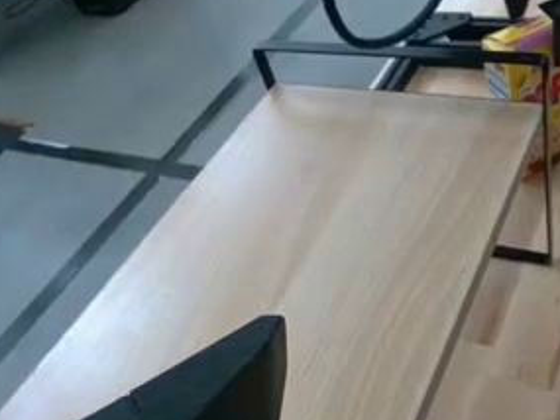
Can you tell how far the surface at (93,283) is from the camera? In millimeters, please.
1952mm, roughly.
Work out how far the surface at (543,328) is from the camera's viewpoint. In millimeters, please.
Maybe 420mm.
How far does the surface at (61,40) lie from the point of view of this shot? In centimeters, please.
Roughly 332.3cm.
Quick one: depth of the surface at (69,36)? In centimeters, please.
Depth: 334.1cm.
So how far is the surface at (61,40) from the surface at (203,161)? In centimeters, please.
Somewhere around 149.2cm.
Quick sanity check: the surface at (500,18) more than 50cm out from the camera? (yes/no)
yes
